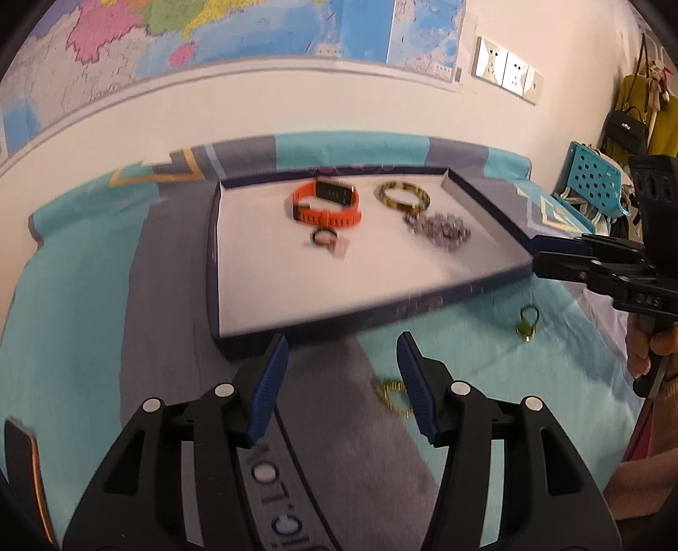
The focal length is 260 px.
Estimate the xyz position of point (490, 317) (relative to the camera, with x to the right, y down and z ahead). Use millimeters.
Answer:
(122, 37, 187)

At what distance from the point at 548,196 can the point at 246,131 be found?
0.59 metres

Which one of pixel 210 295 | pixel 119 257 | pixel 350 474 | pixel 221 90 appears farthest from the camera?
pixel 221 90

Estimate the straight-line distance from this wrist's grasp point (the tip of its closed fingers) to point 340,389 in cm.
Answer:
3.4

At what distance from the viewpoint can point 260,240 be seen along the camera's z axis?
219mm

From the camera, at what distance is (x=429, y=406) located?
7.1 centimetres

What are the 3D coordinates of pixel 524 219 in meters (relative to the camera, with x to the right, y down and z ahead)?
(0.273, -0.079, 0.313)

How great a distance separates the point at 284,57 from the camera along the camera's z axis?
0.24 meters

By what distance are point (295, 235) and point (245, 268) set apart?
56 millimetres

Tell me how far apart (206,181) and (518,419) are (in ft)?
1.23

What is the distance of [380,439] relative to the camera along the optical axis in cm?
12.1

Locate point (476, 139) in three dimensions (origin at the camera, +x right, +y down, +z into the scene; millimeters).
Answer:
(274, -271, 429)

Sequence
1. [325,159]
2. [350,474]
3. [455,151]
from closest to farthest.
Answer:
1. [350,474]
2. [325,159]
3. [455,151]

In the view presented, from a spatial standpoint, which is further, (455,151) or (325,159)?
(455,151)

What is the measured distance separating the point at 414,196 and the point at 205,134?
0.931 ft

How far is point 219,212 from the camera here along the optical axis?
0.23 metres

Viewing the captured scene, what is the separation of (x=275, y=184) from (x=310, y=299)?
14.7 centimetres

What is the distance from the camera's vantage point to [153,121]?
22.6cm

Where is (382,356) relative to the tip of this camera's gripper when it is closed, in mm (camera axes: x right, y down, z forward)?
(26, 18, 28)

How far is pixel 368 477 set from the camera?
10.5 centimetres

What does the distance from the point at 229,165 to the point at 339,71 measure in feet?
0.64

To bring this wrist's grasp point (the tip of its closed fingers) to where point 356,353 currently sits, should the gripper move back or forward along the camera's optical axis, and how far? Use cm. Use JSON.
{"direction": "forward", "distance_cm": 2.8}

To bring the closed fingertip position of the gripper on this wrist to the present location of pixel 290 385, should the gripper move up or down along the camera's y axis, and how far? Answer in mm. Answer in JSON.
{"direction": "down", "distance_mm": 30}

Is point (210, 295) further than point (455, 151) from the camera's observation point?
No

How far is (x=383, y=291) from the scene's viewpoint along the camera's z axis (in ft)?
0.64

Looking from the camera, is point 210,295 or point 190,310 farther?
point 190,310

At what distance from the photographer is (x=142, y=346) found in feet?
0.45
